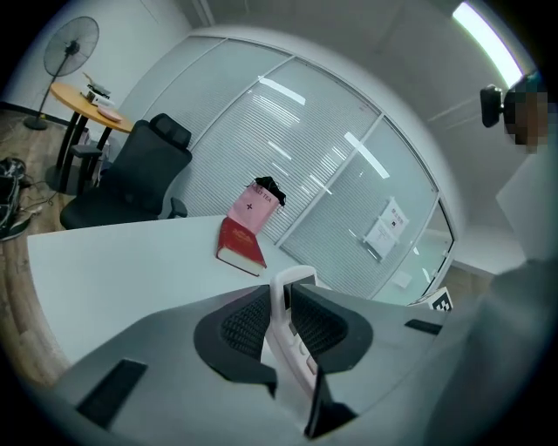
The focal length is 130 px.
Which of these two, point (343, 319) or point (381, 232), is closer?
point (343, 319)

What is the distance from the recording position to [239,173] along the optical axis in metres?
1.017

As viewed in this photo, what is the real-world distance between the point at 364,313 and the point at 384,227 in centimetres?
137.6

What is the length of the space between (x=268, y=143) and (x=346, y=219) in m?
0.923

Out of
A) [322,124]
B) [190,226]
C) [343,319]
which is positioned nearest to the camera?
[343,319]

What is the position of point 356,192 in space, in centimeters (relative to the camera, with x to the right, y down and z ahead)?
(66.3, -27.3, 103.2)

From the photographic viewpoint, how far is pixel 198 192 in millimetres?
1033

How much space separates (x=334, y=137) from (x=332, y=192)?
0.504 m

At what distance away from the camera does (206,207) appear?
1.045 m

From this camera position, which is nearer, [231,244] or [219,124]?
[231,244]

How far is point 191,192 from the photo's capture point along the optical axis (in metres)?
1.033

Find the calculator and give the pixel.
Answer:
[289, 323]

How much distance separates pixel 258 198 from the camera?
2.491 ft

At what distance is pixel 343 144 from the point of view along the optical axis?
98.6 centimetres

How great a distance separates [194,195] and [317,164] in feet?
3.562

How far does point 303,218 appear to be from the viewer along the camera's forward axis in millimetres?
1034

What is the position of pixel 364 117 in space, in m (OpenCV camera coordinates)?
(0.840, -1.050, 0.953)

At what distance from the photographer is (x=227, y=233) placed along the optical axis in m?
0.478
